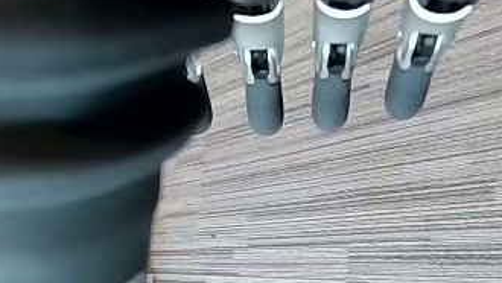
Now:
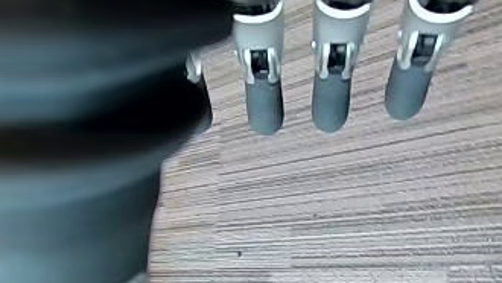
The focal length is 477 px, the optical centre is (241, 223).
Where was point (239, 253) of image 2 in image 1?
[213, 235]
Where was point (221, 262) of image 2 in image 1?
[201, 243]
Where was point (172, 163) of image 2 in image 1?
[172, 162]
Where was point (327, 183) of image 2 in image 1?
[275, 179]
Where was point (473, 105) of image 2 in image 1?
[372, 118]
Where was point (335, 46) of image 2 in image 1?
on the gripper
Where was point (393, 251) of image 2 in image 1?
[314, 233]
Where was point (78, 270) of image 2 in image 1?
on the gripper
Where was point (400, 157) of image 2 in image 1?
[323, 158]
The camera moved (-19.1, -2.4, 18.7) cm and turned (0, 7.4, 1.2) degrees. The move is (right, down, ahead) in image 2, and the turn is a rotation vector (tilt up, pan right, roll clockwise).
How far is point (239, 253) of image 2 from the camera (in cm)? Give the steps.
In image 1: (213, 235)
Lens distortion: small
Without the rotation = (213, 235) rotated by (0, -7.4, -1.2) degrees = (151, 236)
Parallax in x = 151 - 239 = -88 px
Pixels from centre = 151 - 241 = -90 px
Depth = (focal length * move right - pixels from centre * move ahead) / parallax = (477 * (-19.1) - (-90) * 18.7) / (-88) = (-9110.7 - (-1683)) / (-88) = -7427.7 / (-88) = 84.4 cm
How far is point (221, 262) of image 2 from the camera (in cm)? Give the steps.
In image 1: (201, 243)
Lens distortion: small
Without the rotation = (201, 243) rotated by (0, -7.4, -1.2) degrees = (138, 245)
Parallax in x = 138 - 221 = -83 px
Pixels from centre = 138 - 241 = -103 px
Depth = (focal length * move right - pixels from centre * move ahead) / parallax = (477 * (-19.1) - (-103) * 18.7) / (-83) = (-9110.7 - (-1926.1)) / (-83) = -7184.6 / (-83) = 86.6 cm
